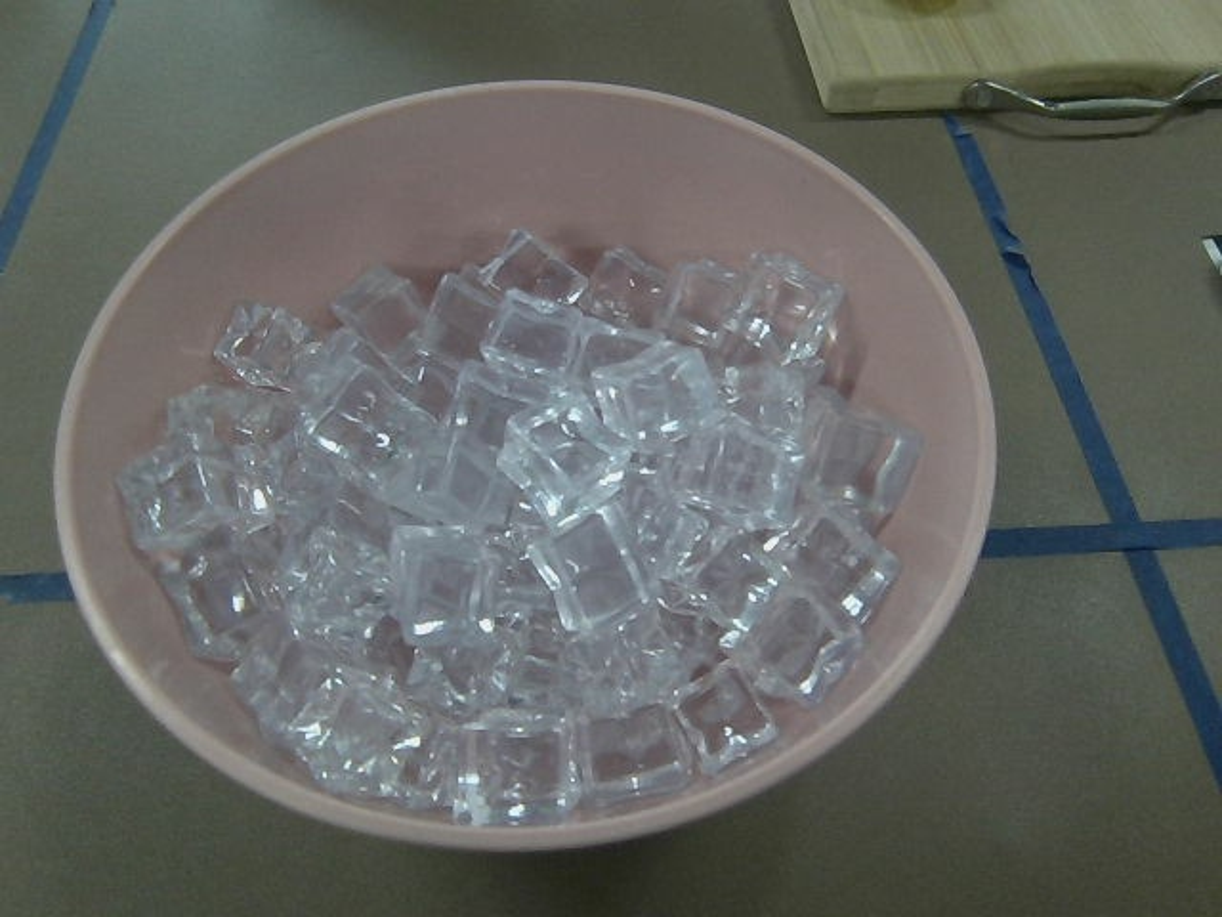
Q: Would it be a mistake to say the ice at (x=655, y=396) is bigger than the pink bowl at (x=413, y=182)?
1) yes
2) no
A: 1)
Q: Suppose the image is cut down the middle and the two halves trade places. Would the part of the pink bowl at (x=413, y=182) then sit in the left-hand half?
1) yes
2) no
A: 2)
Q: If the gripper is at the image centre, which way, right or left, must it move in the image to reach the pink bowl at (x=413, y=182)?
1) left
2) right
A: 1)
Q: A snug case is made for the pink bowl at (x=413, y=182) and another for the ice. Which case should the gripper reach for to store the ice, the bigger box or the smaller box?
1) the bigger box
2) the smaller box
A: 2)
